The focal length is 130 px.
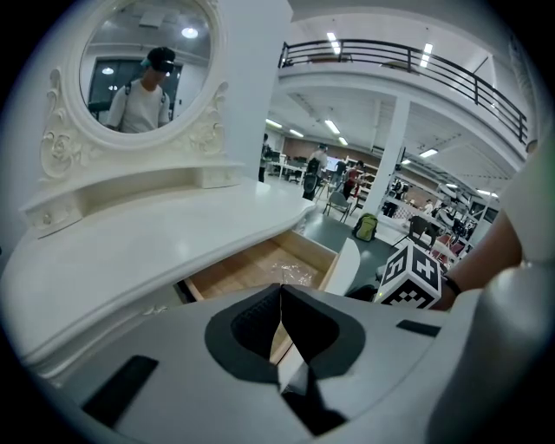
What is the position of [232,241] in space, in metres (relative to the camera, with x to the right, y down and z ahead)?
(-0.080, 0.039, 0.218)

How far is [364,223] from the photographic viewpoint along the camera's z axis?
1.86 m

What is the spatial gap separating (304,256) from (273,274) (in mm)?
118

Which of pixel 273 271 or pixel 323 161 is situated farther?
pixel 323 161

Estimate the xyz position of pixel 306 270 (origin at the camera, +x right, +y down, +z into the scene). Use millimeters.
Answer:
(82, 155, 371)

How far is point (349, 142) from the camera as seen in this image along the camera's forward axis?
4.38m

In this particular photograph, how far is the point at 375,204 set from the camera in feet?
6.23

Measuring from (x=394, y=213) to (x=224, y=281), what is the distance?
4184 millimetres

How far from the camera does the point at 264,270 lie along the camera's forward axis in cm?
34.5

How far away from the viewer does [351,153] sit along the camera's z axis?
446.6 centimetres

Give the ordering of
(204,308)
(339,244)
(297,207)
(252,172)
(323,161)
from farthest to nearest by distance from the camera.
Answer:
(323,161) → (339,244) → (252,172) → (297,207) → (204,308)

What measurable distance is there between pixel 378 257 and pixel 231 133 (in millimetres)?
2165

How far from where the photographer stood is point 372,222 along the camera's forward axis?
1.81 m

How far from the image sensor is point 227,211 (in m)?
0.31

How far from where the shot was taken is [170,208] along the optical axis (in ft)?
0.88

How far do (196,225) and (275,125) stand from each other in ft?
17.46

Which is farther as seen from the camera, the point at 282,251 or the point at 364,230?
the point at 364,230
